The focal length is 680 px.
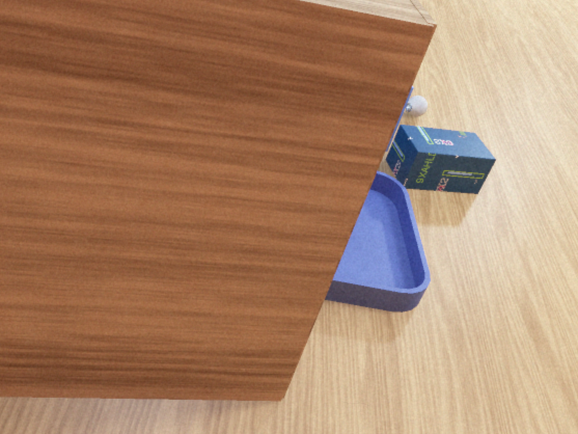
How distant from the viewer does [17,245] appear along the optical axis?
495 millimetres

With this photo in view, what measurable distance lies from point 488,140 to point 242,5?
3.109 feet

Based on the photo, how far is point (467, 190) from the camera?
1.091 meters

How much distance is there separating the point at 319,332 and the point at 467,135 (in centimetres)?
49.9

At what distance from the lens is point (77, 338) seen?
56.8 cm

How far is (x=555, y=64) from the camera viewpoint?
1.718m

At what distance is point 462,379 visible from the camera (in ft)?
2.505

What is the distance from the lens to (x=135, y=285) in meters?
0.540

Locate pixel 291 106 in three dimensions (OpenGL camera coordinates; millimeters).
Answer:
(1, 75, -461)

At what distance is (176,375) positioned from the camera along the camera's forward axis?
62.0 centimetres

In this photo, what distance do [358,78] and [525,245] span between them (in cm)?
65.6

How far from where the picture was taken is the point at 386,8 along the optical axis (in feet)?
1.461

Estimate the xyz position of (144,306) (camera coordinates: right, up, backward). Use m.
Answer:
(-0.119, -0.074, -0.557)

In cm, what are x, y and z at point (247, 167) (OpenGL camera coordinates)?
(-3.0, 3.5, -48.7)

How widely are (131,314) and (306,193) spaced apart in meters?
0.181

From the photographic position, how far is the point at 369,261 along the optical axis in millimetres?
885
